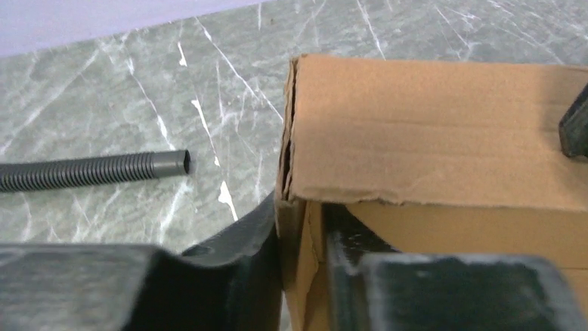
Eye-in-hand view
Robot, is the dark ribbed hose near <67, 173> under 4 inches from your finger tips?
no
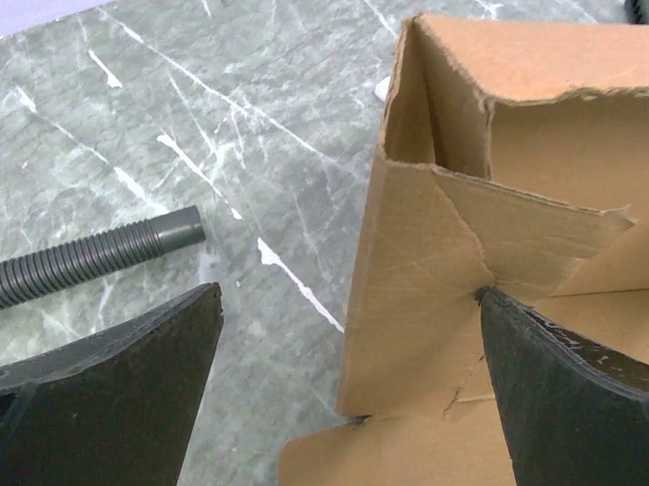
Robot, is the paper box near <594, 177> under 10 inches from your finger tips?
yes
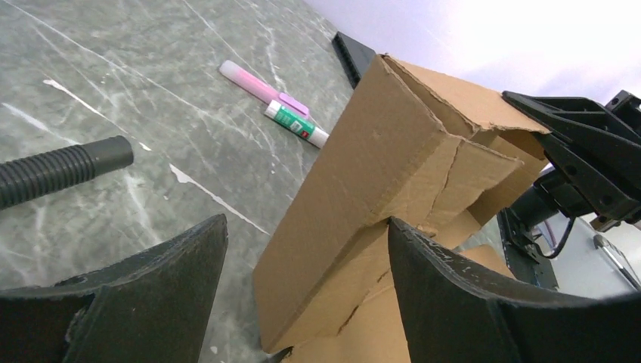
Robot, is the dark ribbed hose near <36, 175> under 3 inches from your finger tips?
no
